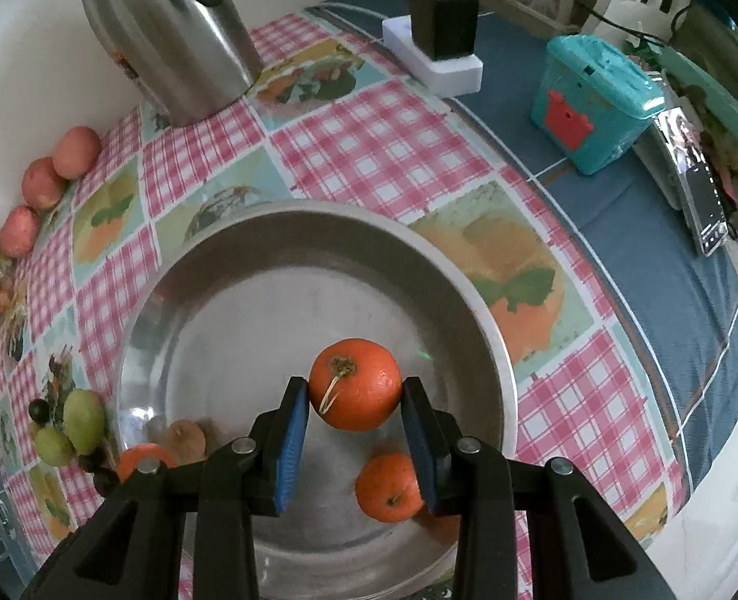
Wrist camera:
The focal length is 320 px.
The straight-line distance between the brownish fruit near [185, 435] and the smaller loose orange near [388, 487] is 4.8 inches.
From the lens, the brownish fruit near [185, 435] is about 6.1 inches away.
The direct distance between pixel [155, 98] and pixel [509, 319] works out to 14.1 inches.
The smaller loose orange near [388, 487] is at a depth of 5.1 inches.
Between pixel [509, 319] and pixel [155, 98], the one that lies farther from the camera is pixel [155, 98].
Pixel [613, 211] appears at a camera distance of 7.2 inches.
The distance from the camera to pixel [214, 301] is 7.5 inches.
